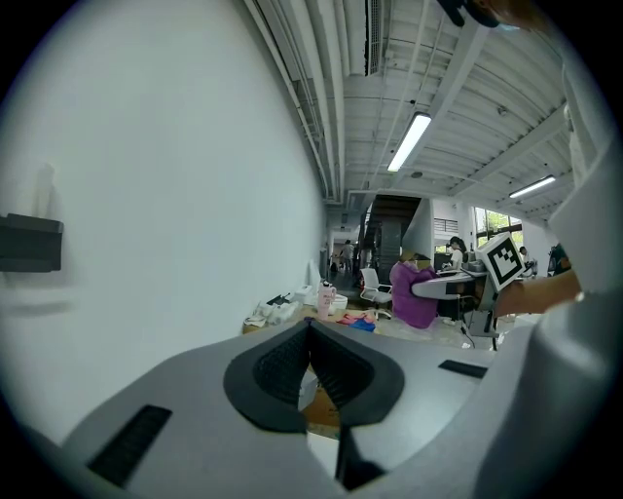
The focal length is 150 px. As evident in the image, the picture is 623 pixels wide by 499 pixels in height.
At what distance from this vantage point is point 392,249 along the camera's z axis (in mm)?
3003

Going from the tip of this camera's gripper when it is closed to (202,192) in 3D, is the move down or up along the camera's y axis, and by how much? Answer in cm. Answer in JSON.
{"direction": "up", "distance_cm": 25.9}

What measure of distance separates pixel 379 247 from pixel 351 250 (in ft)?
2.64

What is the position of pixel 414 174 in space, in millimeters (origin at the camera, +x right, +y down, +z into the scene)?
(1692, -1233, 1920)

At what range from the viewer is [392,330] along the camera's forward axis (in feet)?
5.96

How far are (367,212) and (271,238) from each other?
3.46 metres

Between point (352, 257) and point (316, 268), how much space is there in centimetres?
189.8

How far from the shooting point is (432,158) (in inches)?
69.52

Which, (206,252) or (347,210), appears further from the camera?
(347,210)

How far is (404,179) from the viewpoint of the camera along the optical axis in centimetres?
266.5

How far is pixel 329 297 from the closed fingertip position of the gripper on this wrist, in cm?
82.6

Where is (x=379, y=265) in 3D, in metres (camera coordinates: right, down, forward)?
(1.528, 0.311, 3.026)

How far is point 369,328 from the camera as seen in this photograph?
716 millimetres

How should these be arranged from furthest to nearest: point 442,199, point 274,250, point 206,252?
1. point 442,199
2. point 274,250
3. point 206,252

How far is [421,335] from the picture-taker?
62.74 inches

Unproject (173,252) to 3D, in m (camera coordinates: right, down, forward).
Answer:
(-0.400, 0.005, 0.345)

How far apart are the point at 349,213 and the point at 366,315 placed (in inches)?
132.75

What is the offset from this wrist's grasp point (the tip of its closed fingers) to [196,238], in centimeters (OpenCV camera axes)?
(-38.9, -9.8, 31.5)

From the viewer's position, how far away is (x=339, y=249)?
12.809ft

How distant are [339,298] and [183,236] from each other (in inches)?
78.02

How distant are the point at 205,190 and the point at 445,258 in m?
4.19

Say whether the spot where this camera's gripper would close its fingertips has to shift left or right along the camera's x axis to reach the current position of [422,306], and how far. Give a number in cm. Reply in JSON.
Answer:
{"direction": "right", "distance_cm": 19.0}

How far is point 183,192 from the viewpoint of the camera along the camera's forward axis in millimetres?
353

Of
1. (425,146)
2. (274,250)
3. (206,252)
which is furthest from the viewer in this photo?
(425,146)

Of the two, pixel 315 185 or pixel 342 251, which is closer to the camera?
pixel 315 185

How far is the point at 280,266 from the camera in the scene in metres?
1.19
